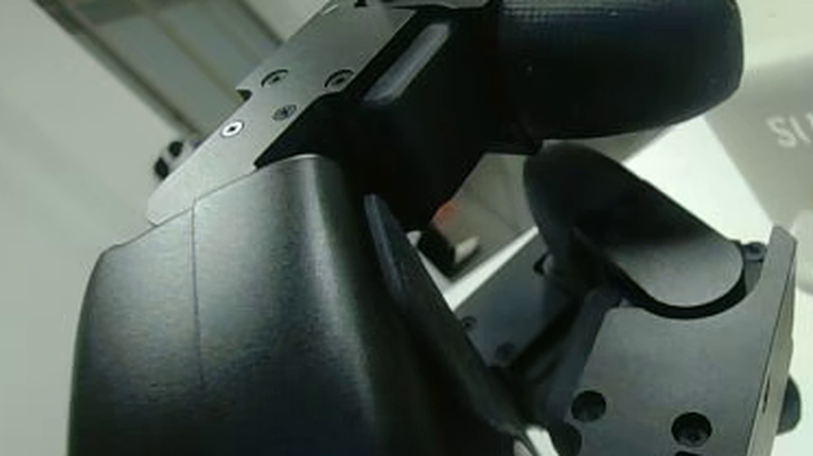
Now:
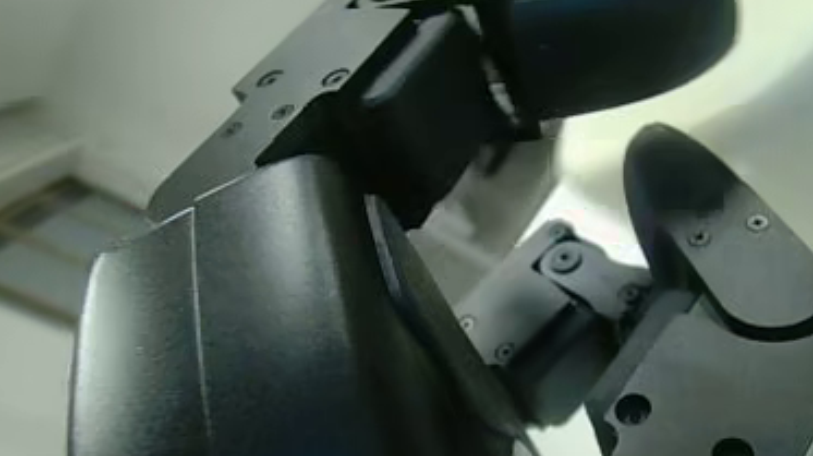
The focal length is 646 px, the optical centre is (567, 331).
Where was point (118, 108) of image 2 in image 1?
out of view
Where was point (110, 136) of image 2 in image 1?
out of view
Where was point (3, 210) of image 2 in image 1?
out of view
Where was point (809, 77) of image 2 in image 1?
out of view
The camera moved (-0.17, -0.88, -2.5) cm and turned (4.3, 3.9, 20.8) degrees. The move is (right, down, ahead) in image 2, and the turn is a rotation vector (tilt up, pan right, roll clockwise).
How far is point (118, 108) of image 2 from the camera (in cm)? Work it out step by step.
In image 1: out of view, so can't triangulate
Depth by eye ≈ 372.5 cm
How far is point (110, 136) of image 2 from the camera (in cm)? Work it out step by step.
In image 1: out of view, so can't triangulate
Depth by eye ≈ 382.4 cm
